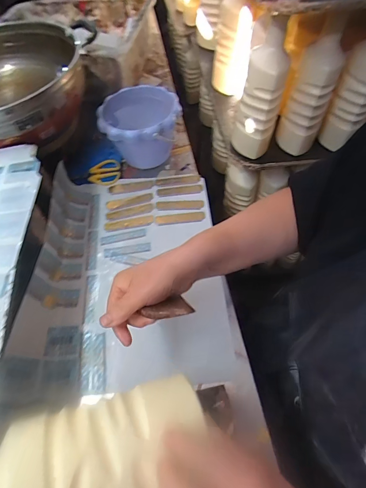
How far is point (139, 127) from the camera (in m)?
0.55
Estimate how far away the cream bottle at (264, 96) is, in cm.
53.0
